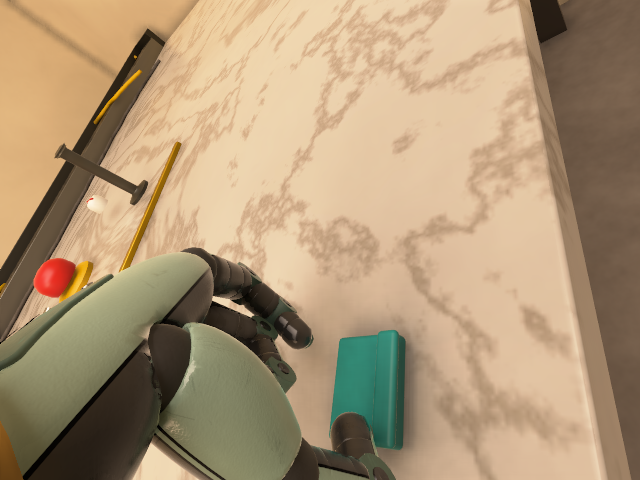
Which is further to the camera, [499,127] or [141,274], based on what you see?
[499,127]

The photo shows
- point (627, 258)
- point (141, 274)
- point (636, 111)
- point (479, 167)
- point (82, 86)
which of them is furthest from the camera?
point (82, 86)

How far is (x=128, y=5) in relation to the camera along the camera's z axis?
4.396 ft

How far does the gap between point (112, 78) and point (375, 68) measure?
1.762 meters

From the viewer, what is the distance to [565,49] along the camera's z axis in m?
1.054

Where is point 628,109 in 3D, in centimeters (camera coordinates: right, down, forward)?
(71.9, -30.4, 86.1)

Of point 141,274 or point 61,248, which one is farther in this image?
point 61,248

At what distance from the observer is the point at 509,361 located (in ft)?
0.388

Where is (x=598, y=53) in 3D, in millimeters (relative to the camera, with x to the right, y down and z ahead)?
(737, -493, 977)

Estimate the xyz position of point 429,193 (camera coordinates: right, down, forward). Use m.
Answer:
(0.051, -0.022, 0.173)

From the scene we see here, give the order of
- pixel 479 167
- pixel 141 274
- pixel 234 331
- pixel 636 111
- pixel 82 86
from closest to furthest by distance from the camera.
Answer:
pixel 141 274 → pixel 234 331 → pixel 479 167 → pixel 636 111 → pixel 82 86

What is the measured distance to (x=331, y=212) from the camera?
21.8 centimetres

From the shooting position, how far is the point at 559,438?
10.1cm

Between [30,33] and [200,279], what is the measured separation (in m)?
1.889

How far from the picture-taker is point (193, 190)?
412 millimetres

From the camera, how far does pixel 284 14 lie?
474 millimetres

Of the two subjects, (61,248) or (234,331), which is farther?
(61,248)

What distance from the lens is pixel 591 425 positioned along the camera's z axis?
0.098m

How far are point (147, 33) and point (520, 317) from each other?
1.669 m

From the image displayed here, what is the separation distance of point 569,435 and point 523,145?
0.105 meters

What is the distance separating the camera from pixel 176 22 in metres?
1.371

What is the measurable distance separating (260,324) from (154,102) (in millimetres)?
956

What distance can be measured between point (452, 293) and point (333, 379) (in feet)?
0.211
